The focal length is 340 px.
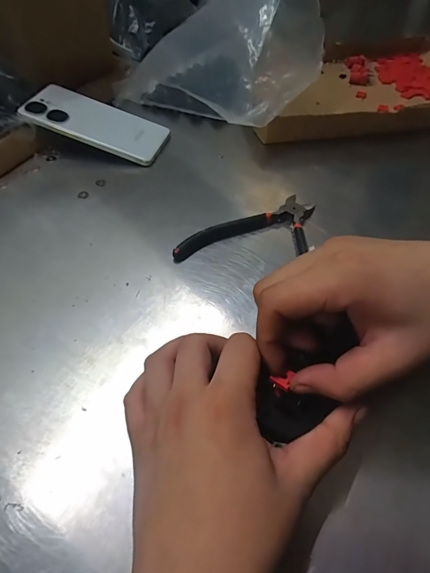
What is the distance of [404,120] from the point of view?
40.5 cm

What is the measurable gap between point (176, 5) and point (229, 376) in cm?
64.4

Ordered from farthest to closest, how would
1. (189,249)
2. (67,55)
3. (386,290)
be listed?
1. (67,55)
2. (189,249)
3. (386,290)

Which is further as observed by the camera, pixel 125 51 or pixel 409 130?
pixel 125 51

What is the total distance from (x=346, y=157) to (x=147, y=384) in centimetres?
35.3

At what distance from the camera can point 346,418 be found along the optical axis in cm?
18.5

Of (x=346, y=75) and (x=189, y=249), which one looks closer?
(x=189, y=249)

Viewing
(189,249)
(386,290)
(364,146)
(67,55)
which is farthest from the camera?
(67,55)

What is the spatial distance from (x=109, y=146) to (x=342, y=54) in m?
0.424

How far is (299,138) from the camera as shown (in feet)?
1.369

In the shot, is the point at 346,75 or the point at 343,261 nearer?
the point at 343,261

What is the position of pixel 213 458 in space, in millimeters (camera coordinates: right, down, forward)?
(-1, 79, 155)

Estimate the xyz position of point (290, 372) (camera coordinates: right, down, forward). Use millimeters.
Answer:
(46, 52, 205)

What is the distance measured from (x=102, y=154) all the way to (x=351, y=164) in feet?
0.960

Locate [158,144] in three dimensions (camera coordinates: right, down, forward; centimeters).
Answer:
(-6.9, -17.2, 41.1)

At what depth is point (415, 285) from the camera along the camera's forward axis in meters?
0.166

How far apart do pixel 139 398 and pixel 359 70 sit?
556mm

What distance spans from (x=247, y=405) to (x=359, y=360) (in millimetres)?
65

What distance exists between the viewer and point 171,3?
0.556m

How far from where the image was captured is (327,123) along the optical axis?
401 mm

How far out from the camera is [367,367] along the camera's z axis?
179 millimetres

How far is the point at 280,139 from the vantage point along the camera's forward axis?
1.367ft

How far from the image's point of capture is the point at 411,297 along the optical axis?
0.165m
